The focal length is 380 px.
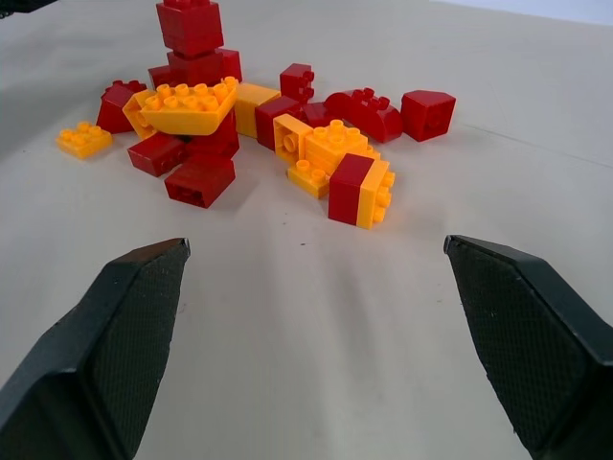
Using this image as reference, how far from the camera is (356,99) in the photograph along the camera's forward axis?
28.6 cm

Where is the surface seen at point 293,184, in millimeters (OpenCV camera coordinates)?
(-6, -30, 255)

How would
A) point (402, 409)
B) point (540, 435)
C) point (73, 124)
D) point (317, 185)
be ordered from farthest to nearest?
point (73, 124), point (317, 185), point (402, 409), point (540, 435)

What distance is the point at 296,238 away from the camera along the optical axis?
0.222m

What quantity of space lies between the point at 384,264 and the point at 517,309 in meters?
0.134

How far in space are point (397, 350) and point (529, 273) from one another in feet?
0.350

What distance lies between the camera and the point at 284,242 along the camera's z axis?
21.9 cm

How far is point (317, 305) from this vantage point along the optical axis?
18.6 centimetres

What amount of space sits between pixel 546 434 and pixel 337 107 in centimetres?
27.2

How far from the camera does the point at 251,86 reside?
295mm

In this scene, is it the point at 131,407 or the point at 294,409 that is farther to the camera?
the point at 294,409

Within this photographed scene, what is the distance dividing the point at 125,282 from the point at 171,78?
0.848 feet

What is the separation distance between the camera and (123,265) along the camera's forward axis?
74mm

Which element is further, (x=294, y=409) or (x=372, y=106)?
(x=372, y=106)

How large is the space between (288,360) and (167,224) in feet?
0.381

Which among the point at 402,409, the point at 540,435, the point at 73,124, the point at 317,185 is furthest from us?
the point at 73,124

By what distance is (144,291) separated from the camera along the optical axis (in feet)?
0.239

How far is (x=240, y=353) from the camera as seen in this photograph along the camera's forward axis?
0.169 metres

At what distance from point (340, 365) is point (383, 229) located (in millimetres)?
90

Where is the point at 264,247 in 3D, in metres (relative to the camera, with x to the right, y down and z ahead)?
(-0.021, 0.011, 0.217)

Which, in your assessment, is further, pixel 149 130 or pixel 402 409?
pixel 149 130

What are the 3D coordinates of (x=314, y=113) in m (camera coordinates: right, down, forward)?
(0.010, -0.089, 0.293)

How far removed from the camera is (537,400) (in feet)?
0.213
